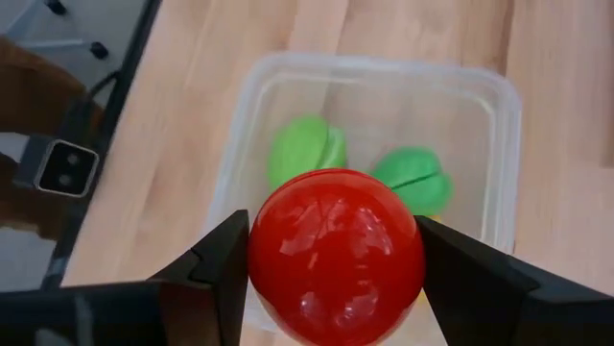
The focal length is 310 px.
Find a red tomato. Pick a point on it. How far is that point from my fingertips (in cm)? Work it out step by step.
Where the fingertips would meet: at (335, 229), depth ≈ 10.9 cm
Red tomato: at (338, 255), depth ≈ 7.8 cm
Ahead = object depth − fingertip depth = 7.8 − 10.9 = -3.1 cm
Right of the fingertips ≈ -0.2 cm
Down from the fingertips ≈ 0.1 cm
Total distance = √(ahead² + right² + down²) = √((-3.1)² + (-0.2)² + 0.1²) = 3.1 cm
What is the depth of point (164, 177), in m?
0.283
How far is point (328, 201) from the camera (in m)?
0.084
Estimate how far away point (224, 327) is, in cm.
7.2
